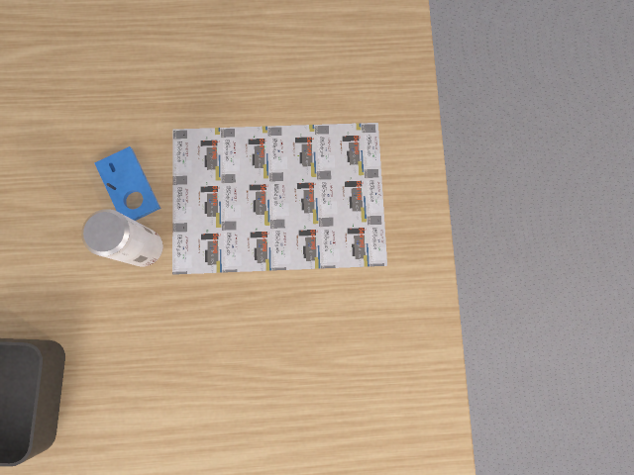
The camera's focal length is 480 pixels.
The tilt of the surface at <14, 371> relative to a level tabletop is 0°.
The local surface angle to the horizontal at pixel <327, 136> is 0°.
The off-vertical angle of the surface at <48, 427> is 0°.
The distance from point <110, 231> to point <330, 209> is 29 cm.
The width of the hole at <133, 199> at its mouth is 3 cm.
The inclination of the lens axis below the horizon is 81°.
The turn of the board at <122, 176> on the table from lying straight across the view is 63°.
